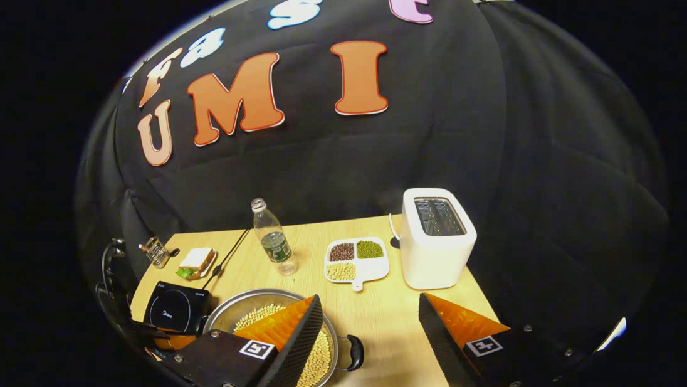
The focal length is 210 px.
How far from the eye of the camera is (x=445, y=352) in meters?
0.062

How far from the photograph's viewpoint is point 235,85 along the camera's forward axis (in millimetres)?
473

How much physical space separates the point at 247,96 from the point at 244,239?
53.6 cm

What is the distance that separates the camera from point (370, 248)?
0.493 metres

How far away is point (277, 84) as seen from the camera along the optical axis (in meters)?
0.485

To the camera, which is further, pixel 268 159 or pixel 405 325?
pixel 268 159

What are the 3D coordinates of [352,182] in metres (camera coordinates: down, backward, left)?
(-0.041, -0.668, -0.030)

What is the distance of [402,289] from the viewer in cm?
36.5

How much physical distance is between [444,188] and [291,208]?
0.563m

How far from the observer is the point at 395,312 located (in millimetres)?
315

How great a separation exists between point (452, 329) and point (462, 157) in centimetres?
65.7

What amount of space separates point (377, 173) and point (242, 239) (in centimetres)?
54.0

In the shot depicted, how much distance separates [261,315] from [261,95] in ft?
2.103

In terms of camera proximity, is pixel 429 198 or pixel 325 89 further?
pixel 325 89

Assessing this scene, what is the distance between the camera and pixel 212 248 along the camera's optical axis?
557mm

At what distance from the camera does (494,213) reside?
65.6 cm

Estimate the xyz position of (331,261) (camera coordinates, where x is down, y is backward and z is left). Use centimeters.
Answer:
(18.6, -46.5, 3.1)

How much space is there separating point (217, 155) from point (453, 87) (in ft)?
2.679

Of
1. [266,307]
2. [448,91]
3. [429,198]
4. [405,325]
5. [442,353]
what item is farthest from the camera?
[448,91]

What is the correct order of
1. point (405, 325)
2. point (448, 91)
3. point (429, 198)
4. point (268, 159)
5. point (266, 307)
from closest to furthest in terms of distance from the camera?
point (405, 325) → point (266, 307) → point (429, 198) → point (448, 91) → point (268, 159)

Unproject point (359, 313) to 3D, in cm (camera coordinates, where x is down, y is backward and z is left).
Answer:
(26.4, -32.8, -2.5)

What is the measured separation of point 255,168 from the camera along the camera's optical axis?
64.4cm

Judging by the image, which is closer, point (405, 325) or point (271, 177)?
point (405, 325)
